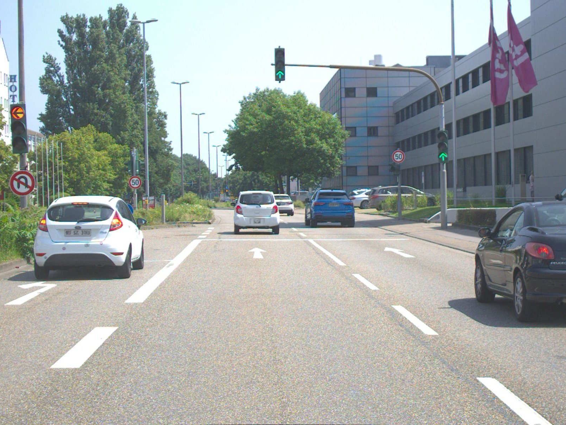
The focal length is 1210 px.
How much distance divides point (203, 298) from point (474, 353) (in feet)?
21.5

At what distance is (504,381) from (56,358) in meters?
4.03

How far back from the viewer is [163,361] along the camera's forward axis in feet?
35.5

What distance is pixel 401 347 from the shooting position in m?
11.7

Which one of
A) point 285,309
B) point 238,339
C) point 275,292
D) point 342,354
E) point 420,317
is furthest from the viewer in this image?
point 275,292

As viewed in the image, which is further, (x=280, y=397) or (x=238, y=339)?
(x=238, y=339)

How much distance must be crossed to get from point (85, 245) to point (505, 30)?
3953 cm

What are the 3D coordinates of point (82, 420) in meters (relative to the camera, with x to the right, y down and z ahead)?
(-1.33, 1.36, 8.01)

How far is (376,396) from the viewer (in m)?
8.97

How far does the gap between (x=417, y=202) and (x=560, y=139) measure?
37.8ft

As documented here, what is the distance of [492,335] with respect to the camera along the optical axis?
12.7 metres

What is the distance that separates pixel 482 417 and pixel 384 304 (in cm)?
776

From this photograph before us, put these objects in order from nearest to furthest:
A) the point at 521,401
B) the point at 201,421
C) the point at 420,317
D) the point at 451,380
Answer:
the point at 201,421, the point at 521,401, the point at 451,380, the point at 420,317

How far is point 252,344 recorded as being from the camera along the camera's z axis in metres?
11.9

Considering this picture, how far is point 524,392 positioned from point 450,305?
671 centimetres

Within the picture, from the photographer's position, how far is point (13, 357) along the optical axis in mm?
11239

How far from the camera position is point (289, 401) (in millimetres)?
8705

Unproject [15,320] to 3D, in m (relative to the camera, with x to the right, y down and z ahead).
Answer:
(-3.15, 1.26, 14.28)

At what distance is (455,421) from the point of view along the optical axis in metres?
7.99

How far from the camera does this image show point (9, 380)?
971cm

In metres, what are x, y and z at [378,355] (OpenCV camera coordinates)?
(0.88, 1.31, 11.18)

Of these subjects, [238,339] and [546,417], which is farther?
[238,339]

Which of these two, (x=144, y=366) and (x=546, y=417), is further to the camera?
(x=144, y=366)
